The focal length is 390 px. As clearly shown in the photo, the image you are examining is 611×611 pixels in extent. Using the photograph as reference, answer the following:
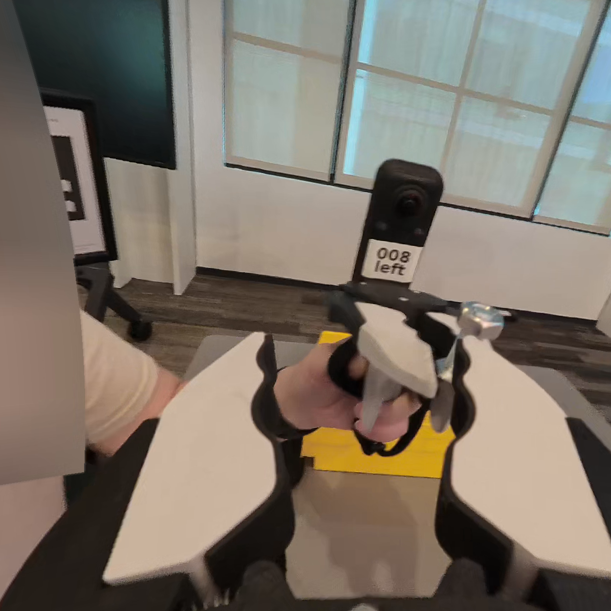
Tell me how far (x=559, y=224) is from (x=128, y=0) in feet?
9.65

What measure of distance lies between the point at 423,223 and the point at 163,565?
0.819ft

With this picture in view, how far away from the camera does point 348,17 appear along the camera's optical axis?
2.54 metres

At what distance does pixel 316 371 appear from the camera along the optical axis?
0.898 feet

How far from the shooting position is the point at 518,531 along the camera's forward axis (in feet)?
0.19

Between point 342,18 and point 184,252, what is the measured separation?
1.69 metres

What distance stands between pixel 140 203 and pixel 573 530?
2894mm

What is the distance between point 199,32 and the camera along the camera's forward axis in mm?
2549

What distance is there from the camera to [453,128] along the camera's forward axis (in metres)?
2.71

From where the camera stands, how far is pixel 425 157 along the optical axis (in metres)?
2.79

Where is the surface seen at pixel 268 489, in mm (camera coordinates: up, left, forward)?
(-35, 7, 72)

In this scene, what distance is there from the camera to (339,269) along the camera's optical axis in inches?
119.32

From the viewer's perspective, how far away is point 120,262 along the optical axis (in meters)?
2.72

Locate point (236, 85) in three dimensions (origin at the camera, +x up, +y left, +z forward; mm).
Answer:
(1315, 379, 2704)

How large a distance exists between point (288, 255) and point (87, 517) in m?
2.96

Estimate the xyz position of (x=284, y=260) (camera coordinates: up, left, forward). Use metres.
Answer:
(0.307, 0.123, 3.023)

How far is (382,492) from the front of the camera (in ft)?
1.52
